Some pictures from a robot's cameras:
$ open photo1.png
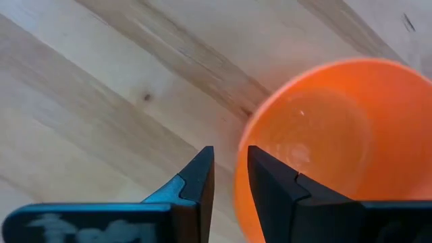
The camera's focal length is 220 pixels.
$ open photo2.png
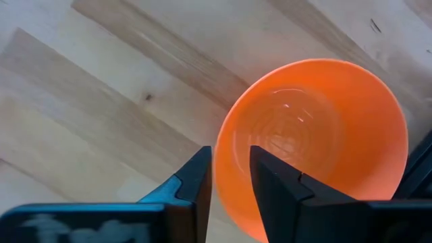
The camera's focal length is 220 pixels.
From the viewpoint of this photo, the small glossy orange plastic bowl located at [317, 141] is 16.9 centimetres away.
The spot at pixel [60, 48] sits 14.7 centimetres from the camera.
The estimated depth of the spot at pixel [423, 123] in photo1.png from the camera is 12.4 centimetres.
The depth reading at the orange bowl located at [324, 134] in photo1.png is 14.5 centimetres.
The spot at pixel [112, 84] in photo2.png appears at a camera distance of 15.4 centimetres.
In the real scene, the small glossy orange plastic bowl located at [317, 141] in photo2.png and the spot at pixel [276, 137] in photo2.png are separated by 3.2 centimetres, point to point.
